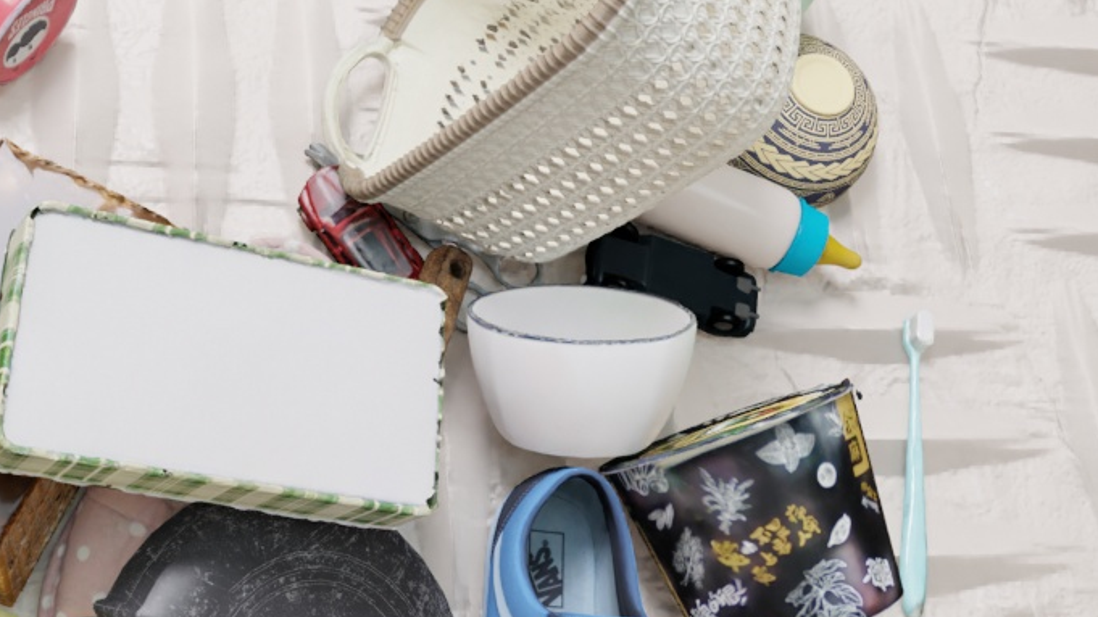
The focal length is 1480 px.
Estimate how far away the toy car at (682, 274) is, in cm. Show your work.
Edges: (585, 249), (757, 309)
Real size: about 10.3 cm
Size in pixels = sqrt((757 - 585)^2 + (309 - 249)^2) = 182 px
Depth = focal length * real size / size in pixels = 1480 * 10.3 / 182 = 83.8 cm
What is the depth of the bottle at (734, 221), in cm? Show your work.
Edges: (673, 194), (859, 267)
Real size: about 11.5 cm
Size in pixels = sqrt((859 - 673)^2 + (267 - 194)^2) = 200 px
Depth = focal length * real size / size in pixels = 1480 * 11.5 / 200 = 85.1 cm
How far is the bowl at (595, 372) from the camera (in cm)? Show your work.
Edges: (467, 335), (697, 335)
Real size: about 11.8 cm
Size in pixels = 697 - 467 = 230 px
Depth = focal length * real size / size in pixels = 1480 * 11.8 / 230 = 75.9 cm
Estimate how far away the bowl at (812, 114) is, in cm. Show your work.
Edges: (848, 55), (776, 184)
Real size: about 8.9 cm
Size in pixels = sqrt((848 - 776)^2 + (184 - 55)^2) = 148 px
Depth = focal length * real size / size in pixels = 1480 * 8.9 / 148 = 89.0 cm
